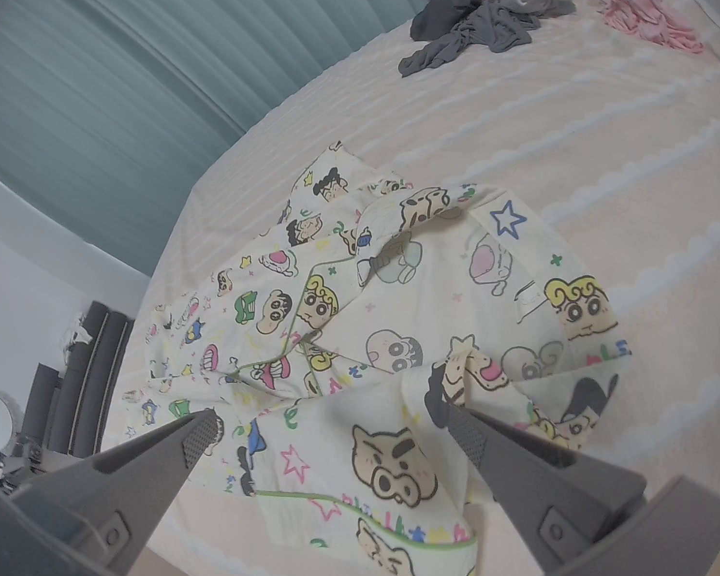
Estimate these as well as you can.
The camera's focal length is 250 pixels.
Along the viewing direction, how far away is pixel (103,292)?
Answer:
Around 145.2 centimeters.
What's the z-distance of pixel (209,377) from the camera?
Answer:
Around 23.7 centimeters.
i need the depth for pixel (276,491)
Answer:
Around 14.4 centimeters.
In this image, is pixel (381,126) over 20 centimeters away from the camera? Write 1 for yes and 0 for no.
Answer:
1
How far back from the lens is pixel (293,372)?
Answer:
Around 20.7 centimeters.
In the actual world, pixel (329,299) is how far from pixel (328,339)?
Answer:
Around 3.5 centimeters.
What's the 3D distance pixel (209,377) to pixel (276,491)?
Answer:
Around 15.1 centimeters.
